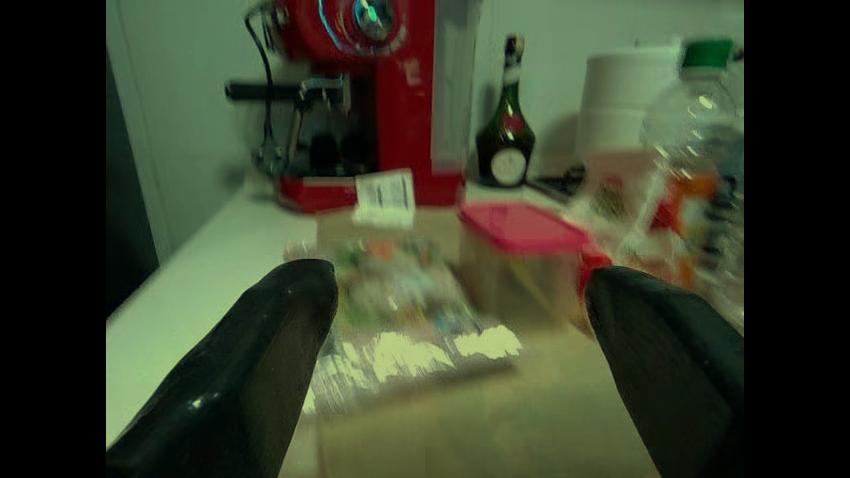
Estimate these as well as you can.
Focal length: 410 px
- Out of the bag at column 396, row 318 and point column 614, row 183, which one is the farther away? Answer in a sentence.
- Of the bag at column 396, row 318 and point column 614, row 183, the one sitting further away is point column 614, row 183.
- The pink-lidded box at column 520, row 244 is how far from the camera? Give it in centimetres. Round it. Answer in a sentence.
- Measured from the camera, the pink-lidded box at column 520, row 244 is 24 centimeters away.
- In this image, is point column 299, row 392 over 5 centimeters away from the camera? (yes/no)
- yes
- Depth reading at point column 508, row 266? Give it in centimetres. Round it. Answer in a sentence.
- Point column 508, row 266 is at a depth of 24 centimeters.
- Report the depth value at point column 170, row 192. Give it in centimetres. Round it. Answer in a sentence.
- Looking through the camera, point column 170, row 192 is about 64 centimeters away.
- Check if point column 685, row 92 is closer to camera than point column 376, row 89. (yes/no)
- yes
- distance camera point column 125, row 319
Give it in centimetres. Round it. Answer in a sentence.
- Point column 125, row 319 sits 28 centimeters from the camera.
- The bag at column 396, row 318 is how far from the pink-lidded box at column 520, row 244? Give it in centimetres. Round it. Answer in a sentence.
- In the real scene, the pink-lidded box at column 520, row 244 and the bag at column 396, row 318 are separated by 8 centimeters, point to point.
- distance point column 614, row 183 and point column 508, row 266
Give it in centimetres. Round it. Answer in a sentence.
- Point column 614, row 183 and point column 508, row 266 are 10 centimeters apart.
